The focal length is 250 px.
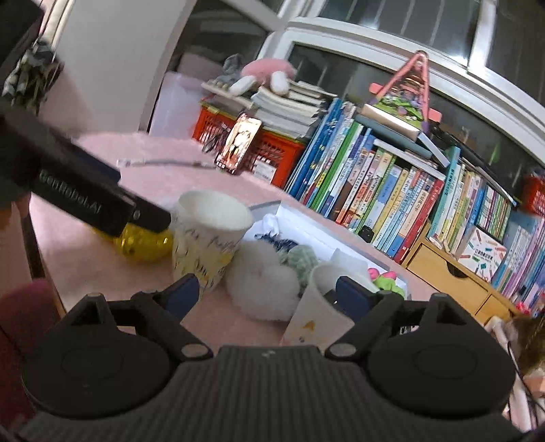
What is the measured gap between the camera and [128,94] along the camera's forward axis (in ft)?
1.76

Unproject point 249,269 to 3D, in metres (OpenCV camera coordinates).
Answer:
(-0.019, 0.050, 0.237)

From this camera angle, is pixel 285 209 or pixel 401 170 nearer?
pixel 285 209

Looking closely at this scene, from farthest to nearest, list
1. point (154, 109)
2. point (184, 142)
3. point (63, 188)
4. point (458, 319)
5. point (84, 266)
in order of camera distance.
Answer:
point (184, 142), point (154, 109), point (84, 266), point (63, 188), point (458, 319)

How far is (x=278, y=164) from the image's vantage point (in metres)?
0.66

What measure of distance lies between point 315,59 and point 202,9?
1.576ft

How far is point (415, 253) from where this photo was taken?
1.732 ft

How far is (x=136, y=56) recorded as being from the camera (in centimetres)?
48.5

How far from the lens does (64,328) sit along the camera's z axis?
5.1cm

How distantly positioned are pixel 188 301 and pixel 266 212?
361 millimetres

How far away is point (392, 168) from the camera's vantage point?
576 mm

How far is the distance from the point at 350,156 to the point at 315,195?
0.452 feet

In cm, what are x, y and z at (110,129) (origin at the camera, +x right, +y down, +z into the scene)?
(-42.1, -22.9, 55.0)

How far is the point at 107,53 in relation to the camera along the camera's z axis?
1.366 ft

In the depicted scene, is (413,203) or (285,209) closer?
(285,209)

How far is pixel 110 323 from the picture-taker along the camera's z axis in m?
0.06

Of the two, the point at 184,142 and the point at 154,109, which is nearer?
the point at 154,109

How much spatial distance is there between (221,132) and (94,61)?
0.43 metres

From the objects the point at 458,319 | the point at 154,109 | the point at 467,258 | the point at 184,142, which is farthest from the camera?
the point at 184,142

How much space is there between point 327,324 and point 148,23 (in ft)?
2.35

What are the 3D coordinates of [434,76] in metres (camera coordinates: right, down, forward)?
(0.513, -0.434, 0.577)

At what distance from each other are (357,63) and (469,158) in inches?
20.66

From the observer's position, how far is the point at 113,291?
0.20m
